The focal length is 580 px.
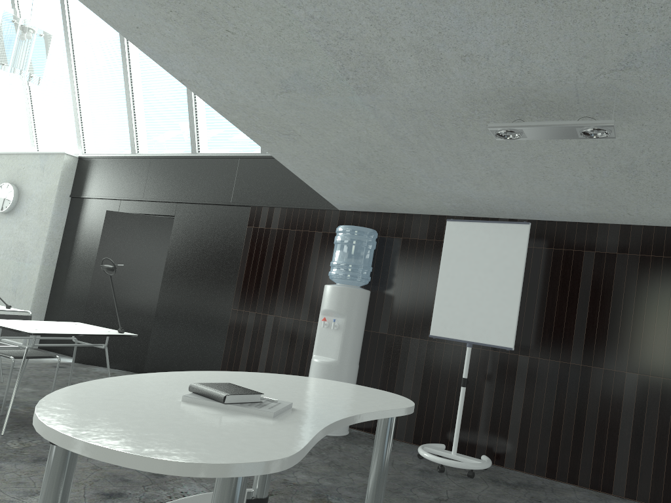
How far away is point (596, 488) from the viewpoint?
4.28 m

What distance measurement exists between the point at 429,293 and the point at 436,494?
1826mm

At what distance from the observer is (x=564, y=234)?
182 inches

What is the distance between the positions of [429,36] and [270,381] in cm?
173

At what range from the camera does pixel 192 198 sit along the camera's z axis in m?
6.57

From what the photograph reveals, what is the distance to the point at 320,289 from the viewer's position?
18.3 feet

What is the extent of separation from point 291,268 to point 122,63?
136 inches

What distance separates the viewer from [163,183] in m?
6.83

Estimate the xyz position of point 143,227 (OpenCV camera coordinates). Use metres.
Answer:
(-2.24, -0.28, 6.79)

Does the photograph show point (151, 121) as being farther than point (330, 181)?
Yes

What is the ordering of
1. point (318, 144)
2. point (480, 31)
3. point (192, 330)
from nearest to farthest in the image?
1. point (480, 31)
2. point (318, 144)
3. point (192, 330)

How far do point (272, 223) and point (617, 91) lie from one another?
3.79 meters

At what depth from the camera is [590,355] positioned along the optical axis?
14.4 ft

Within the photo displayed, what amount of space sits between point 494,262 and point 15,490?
11.1 ft

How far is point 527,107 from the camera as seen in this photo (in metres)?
3.11

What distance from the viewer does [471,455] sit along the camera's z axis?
4725mm

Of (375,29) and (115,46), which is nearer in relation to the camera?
(375,29)

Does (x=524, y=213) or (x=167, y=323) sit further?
(x=167, y=323)

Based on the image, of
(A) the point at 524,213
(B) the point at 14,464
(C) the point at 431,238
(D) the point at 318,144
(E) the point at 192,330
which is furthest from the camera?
(E) the point at 192,330

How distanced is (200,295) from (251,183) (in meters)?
1.34

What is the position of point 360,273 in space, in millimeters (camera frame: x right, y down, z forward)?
(212, 189, 5004)

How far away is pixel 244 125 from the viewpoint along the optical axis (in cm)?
415

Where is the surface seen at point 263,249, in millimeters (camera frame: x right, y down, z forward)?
(-739, -17, 5982)
